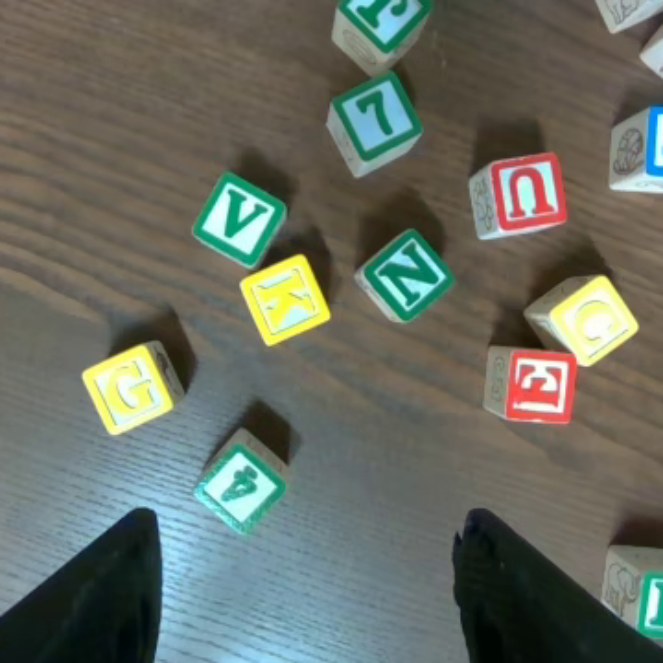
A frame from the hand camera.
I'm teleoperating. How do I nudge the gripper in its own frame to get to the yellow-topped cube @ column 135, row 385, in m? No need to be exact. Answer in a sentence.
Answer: The TCP reaches the yellow-topped cube @ column 135, row 385 after a tool-frame translation of 0.07 m to the left, 0.06 m down and 0.14 m forward.
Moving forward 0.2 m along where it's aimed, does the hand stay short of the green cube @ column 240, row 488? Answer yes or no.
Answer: no
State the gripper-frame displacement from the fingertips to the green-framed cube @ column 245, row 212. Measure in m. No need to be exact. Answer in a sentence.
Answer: I can touch the green-framed cube @ column 245, row 212 with my fingertips by moving 0.02 m to the left, 0.01 m up and 0.17 m forward.
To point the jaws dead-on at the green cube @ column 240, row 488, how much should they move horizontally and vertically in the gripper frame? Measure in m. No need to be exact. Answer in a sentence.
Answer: The in-plane displacement from the gripper axis to the green cube @ column 240, row 488 amounts to 0.03 m to the left and 0.10 m down.
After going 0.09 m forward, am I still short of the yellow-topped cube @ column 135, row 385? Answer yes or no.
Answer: yes
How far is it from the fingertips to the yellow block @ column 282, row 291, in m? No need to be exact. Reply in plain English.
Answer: Straight-line range from the fingertips to the yellow block @ column 282, row 291: 0.16 m.
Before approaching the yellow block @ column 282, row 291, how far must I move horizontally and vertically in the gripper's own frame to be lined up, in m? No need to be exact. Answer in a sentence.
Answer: To line the gripper up with the yellow block @ column 282, row 291 in its own frame, it should move 0.01 m to the left and 0.02 m down.
